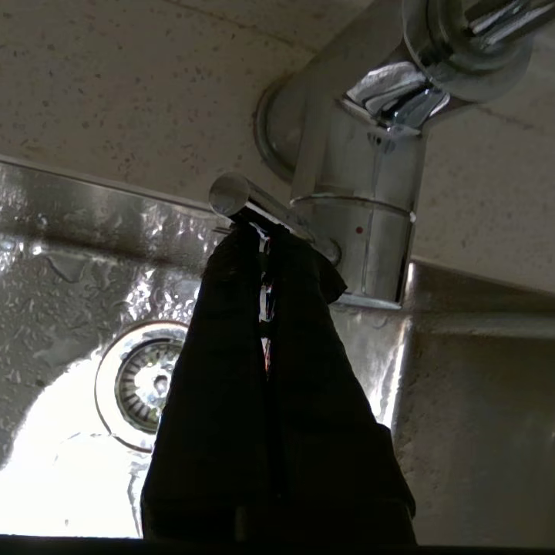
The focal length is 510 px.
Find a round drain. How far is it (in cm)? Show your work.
Location: (142, 353)
Endpoints: (116, 438), (150, 323)
Span in pixels = sqrt((150 - 116)^2 + (438 - 323)^2) = 120 px
True span ≈ 10.1 cm
Distance from the camera = focal length * true span / span in pixels = 510 * 10.1 / 120 = 42.9 cm
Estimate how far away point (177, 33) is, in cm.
22.6
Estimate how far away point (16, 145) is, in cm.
21.6
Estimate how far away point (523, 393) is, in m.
0.374
